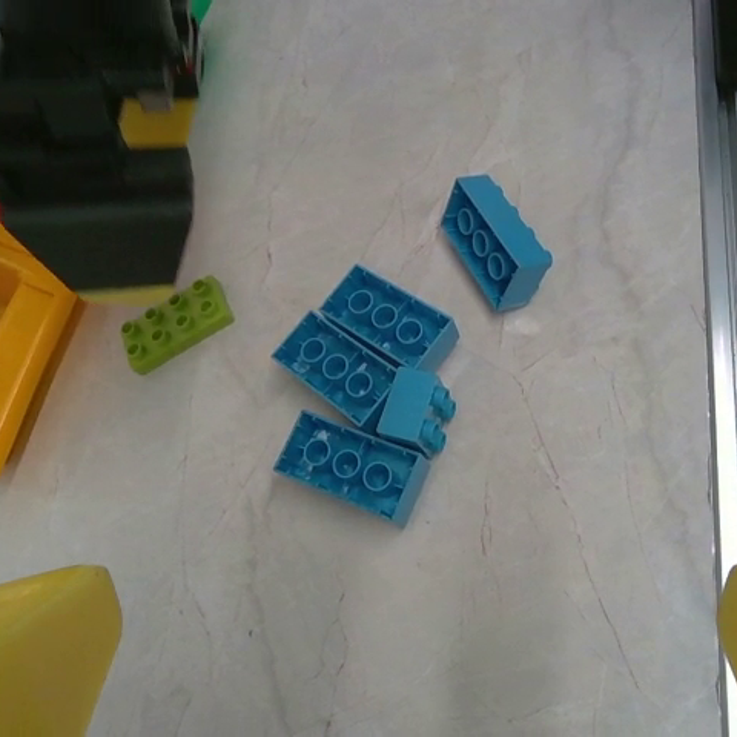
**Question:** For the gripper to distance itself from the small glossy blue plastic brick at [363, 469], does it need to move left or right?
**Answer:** Right

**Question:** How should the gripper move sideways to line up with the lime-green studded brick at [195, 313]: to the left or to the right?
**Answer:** Left

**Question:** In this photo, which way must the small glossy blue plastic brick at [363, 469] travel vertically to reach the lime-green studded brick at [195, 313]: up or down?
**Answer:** Up

